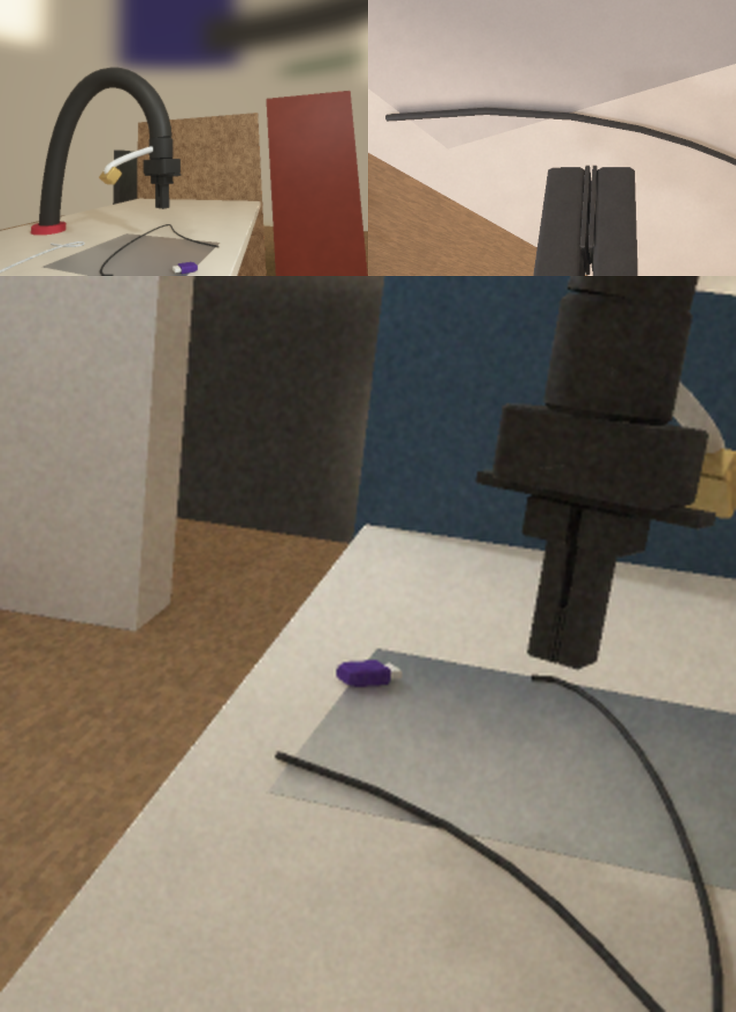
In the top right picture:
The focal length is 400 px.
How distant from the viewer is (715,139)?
23.9 cm

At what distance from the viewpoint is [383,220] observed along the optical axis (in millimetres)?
2513

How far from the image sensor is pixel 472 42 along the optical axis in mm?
197

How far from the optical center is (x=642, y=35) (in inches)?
7.14

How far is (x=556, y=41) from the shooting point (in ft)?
0.624

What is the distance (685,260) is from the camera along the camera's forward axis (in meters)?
0.403

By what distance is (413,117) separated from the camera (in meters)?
0.241

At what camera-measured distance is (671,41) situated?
0.182 metres
